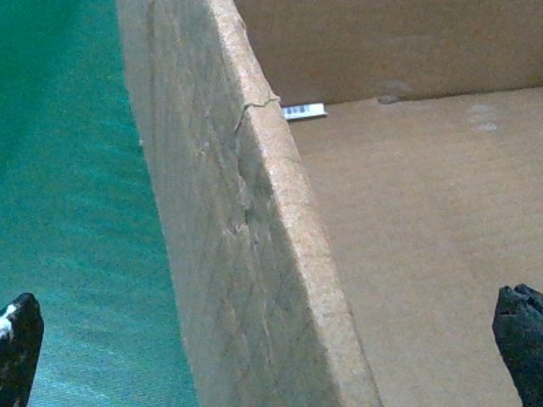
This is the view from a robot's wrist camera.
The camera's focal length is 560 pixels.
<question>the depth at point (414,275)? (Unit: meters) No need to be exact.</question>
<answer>Estimated at 0.30 m.</answer>
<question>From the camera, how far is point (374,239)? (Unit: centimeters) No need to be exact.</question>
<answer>About 31 cm.</answer>
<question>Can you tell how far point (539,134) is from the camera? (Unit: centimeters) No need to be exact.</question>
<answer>Looks like 38 cm.</answer>
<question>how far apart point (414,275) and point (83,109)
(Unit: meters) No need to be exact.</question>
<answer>Roughly 0.23 m in a straight line.</answer>
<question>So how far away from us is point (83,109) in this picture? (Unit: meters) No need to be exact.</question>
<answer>I'd say 0.35 m.</answer>
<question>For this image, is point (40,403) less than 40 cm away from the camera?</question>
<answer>Yes</answer>
